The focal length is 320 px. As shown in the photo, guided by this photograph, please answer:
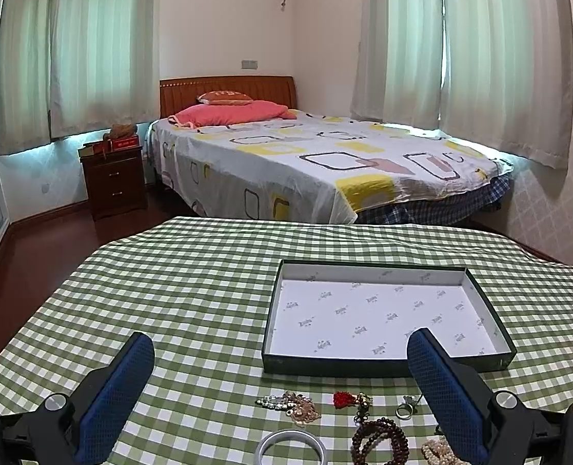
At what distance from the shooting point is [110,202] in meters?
2.030

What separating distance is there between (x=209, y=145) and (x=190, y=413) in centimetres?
129.0

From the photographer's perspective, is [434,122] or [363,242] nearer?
[363,242]

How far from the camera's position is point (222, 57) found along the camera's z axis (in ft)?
8.262

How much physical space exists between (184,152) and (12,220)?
171.3cm

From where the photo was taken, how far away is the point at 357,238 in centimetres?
69.4

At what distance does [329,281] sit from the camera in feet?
1.707

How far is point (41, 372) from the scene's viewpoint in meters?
0.300

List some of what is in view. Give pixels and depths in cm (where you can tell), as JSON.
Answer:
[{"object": "bed", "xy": [318, 161], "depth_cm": 102.3}, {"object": "white bangle", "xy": [290, 462]}, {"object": "pearl bow", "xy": [444, 461], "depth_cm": 21.7}, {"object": "dark bead bracelet", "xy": [380, 453]}, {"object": "nightstand", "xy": [113, 181], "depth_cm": 199.1}]

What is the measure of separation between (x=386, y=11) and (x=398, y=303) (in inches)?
87.87

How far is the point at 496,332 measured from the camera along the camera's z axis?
0.363 metres

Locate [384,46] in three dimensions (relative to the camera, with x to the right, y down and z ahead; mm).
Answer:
(710, -1352, 1919)

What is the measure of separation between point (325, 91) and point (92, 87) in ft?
6.585

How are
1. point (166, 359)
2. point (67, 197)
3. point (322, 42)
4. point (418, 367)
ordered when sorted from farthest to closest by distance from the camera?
point (322, 42), point (67, 197), point (166, 359), point (418, 367)

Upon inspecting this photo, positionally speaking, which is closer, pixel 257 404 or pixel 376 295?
pixel 257 404

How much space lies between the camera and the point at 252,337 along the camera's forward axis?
0.404 metres

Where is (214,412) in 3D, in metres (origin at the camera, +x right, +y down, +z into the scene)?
(-0.077, 0.193, 0.293)

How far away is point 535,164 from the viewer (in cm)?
139.5
